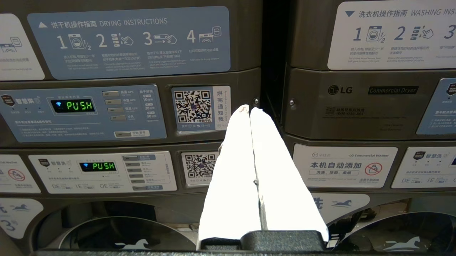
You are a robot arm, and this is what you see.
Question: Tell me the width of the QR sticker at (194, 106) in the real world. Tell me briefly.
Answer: 10.0 centimeters wide.

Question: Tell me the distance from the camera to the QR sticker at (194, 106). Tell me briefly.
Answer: That's 41.3 centimeters.

